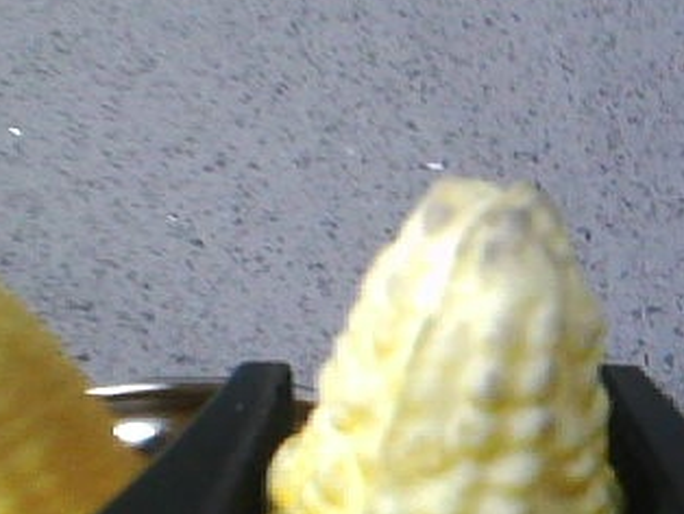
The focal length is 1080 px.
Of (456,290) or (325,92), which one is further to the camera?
(325,92)

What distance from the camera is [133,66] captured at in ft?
1.365

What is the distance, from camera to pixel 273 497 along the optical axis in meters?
0.101

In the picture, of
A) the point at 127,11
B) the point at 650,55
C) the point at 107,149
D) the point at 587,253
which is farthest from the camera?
the point at 127,11

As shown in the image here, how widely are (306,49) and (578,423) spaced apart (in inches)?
12.63

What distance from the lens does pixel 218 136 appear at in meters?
0.387

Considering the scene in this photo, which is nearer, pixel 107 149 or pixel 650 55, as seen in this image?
pixel 650 55

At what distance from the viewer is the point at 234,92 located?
39.4 centimetres

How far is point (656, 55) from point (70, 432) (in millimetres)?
264

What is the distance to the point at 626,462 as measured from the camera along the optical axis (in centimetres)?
9.8

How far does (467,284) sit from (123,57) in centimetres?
35.6

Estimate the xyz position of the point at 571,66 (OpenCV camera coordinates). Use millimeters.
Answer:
(78, -64, 354)

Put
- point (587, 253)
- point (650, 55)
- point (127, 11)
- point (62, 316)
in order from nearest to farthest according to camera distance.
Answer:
point (587, 253), point (650, 55), point (62, 316), point (127, 11)

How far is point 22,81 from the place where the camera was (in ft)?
1.413

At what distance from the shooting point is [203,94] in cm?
39.8

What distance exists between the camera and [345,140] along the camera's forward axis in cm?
36.9

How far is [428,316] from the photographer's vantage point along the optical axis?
3.41 inches

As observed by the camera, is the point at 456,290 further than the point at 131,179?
No

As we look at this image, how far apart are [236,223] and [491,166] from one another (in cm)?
8.8

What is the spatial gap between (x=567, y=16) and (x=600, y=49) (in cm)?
1.9

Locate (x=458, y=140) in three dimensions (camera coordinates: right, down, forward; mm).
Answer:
(39, -39, 355)

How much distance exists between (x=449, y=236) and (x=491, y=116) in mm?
273

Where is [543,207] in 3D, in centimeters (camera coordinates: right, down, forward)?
(1.8, -0.4, 9.3)
